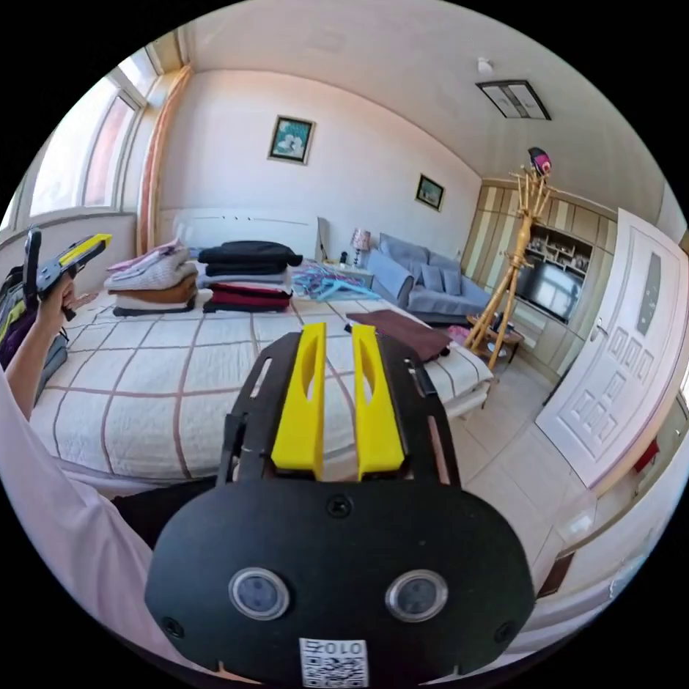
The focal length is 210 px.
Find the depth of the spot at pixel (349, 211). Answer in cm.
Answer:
About 242.1 cm.
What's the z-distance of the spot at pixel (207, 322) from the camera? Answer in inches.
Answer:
About 25.9 in.
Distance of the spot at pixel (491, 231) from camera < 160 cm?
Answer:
No.
